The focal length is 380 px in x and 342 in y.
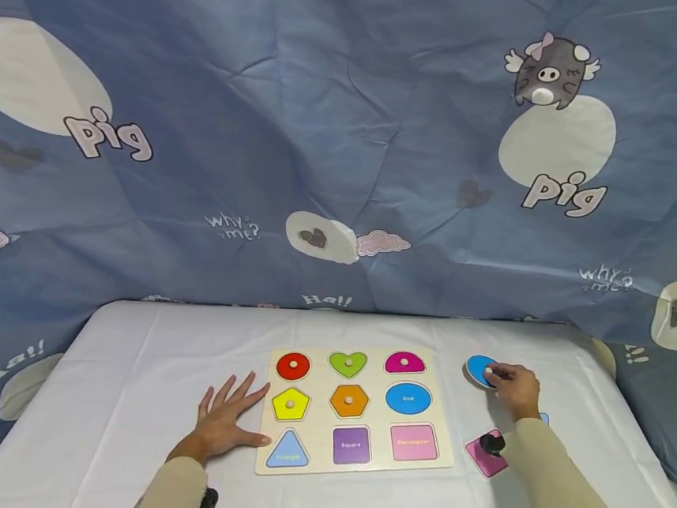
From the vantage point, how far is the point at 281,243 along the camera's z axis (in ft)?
2.034

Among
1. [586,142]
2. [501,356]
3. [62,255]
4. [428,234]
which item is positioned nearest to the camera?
[586,142]

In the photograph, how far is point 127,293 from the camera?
0.753 meters

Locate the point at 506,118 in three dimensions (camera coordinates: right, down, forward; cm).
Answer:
(19.7, -17.7, 43.0)

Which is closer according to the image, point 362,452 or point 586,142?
point 586,142

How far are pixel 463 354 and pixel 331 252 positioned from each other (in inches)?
13.81

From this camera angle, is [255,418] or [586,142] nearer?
[586,142]

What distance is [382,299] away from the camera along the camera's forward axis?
73.6 cm

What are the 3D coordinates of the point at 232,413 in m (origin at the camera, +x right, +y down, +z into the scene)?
(-0.154, 0.260, 0.569)

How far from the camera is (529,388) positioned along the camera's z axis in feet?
1.903

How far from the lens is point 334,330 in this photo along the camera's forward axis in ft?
2.445

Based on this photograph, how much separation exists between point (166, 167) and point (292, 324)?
39.4 cm

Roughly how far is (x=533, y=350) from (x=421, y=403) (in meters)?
0.277

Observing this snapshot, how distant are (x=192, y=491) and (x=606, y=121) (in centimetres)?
67.1

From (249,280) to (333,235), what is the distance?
0.750 ft

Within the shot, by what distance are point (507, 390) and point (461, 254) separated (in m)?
0.247

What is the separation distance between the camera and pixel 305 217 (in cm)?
56.9

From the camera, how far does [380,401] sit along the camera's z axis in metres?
0.631

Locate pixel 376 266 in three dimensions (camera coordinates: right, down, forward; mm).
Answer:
(64, 23, 627)

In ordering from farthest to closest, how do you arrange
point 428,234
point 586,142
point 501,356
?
point 501,356 → point 428,234 → point 586,142

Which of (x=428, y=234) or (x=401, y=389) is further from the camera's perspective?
(x=401, y=389)

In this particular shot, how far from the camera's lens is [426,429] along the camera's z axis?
0.601 meters

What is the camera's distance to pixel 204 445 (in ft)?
1.694
